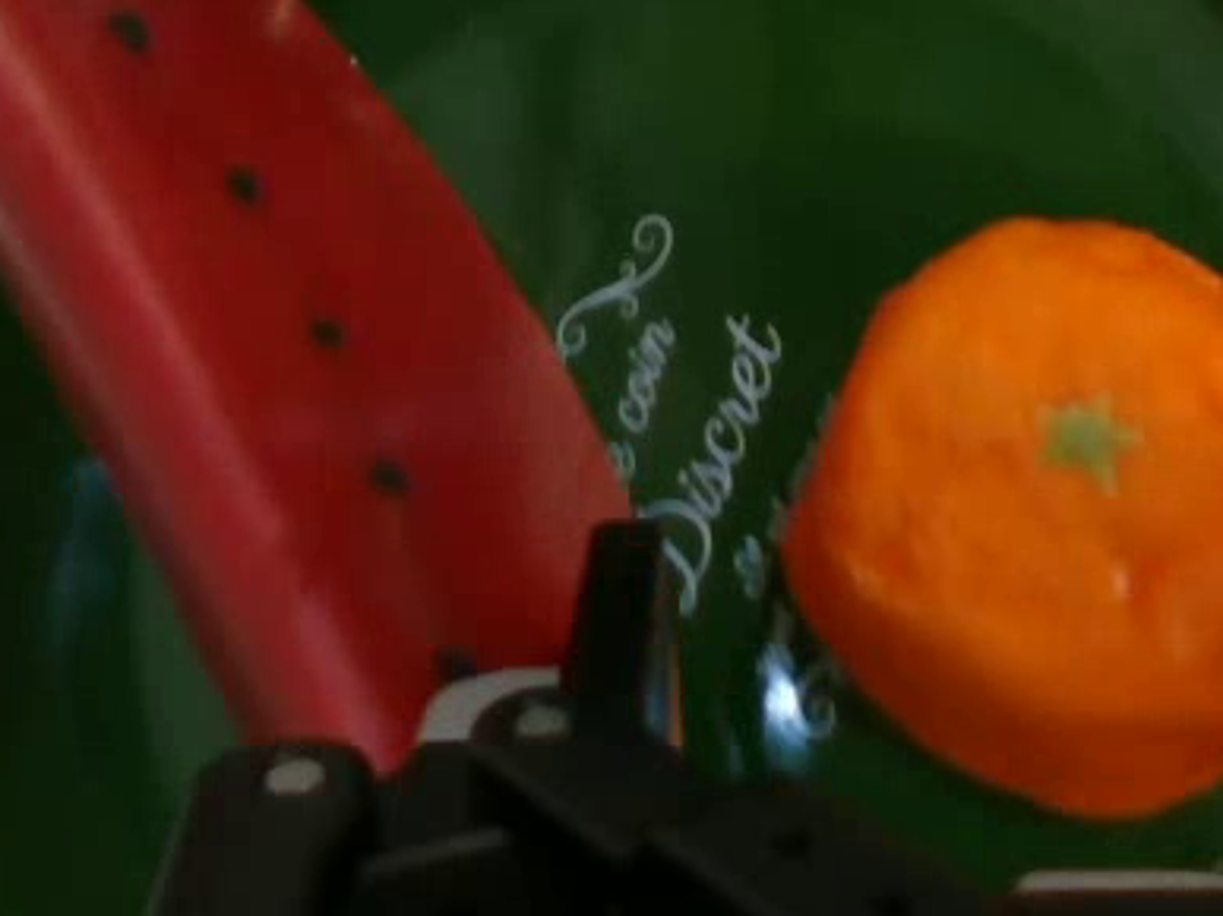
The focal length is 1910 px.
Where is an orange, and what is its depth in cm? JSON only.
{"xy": [1079, 525], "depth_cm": 18.8}
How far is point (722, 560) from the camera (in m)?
0.240
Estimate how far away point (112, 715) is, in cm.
24.1
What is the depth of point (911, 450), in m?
0.194
